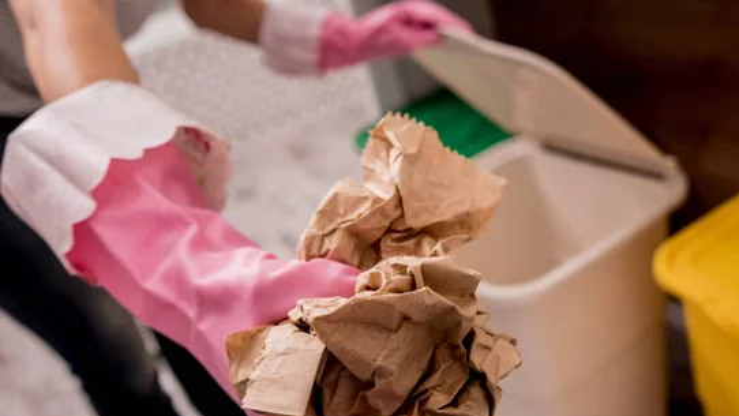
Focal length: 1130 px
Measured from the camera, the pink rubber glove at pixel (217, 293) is 74.1 centimetres away.
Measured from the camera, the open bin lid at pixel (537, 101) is 106.7 centimetres away.
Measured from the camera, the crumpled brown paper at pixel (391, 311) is 68.6 centimetres away.
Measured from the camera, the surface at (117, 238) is 77.2 centimetres away.
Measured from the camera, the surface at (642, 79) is 122.6 centimetres away.
